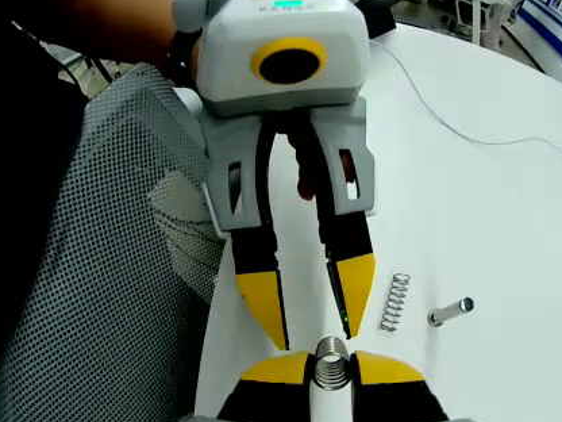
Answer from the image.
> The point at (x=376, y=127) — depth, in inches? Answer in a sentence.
The point at (x=376, y=127) lies at roughly 13.2 inches from the camera.
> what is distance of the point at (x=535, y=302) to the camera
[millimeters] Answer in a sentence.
Seen from the camera, the point at (x=535, y=302) lies at a depth of 202 millimeters.
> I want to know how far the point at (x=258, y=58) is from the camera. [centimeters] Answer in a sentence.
The point at (x=258, y=58) lies at roughly 9.1 centimeters from the camera.
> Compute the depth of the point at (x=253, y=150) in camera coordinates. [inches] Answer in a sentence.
The distance between the lens and the point at (x=253, y=150) is 5.5 inches.
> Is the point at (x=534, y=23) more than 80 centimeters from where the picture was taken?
Yep
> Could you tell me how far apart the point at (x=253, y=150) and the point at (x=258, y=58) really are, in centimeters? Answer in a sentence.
Taking depth into account, the point at (x=253, y=150) and the point at (x=258, y=58) are 5.4 centimeters apart.
